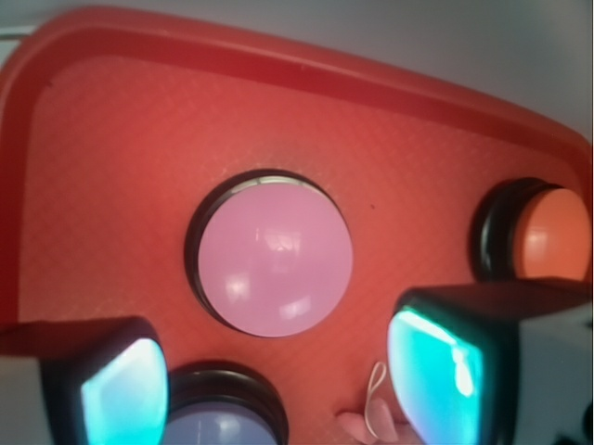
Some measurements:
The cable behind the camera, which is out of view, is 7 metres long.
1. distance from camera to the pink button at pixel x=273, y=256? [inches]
5.3 in
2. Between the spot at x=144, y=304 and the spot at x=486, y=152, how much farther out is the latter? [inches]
1.3 in
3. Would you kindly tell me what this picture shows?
The picture shows a gripper with glowing cyan fingertips over a red tray holding round, colourful button-like objects.
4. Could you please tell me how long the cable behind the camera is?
The cable behind the camera is 7 metres long.
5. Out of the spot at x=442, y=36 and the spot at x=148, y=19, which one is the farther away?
the spot at x=442, y=36
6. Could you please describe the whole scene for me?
A red tray with a raised rim holds several round, dome-topped objects with black bases, with pink, orange and bluish-purple tops. A small pink item with a pale loop lies near the bottom, and the gripper's two fingers, with glowing cyan tips, reach in from the lower corners. A plain grey surface is visible beyond the tray.
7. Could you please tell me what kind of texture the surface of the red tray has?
The tray's surface has a fine, crisscross embossed texture.
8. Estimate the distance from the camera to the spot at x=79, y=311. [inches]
6.0 in
